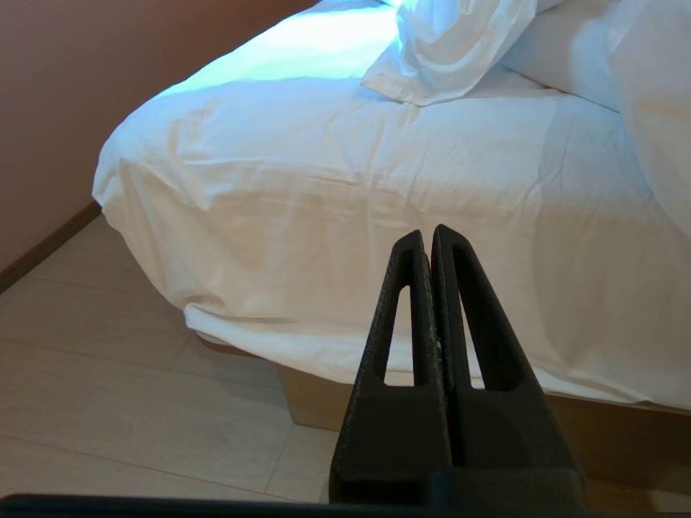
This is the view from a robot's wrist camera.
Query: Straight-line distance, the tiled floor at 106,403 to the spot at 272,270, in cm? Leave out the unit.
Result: 59.9
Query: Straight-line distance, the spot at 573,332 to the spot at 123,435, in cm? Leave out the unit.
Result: 80.2
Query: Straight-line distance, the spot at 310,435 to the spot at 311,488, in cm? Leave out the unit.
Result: 9.6
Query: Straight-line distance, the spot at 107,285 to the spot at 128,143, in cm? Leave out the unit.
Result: 78.4
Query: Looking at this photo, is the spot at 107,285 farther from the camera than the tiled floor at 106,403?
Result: Yes
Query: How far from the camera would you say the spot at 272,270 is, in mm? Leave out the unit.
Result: 567
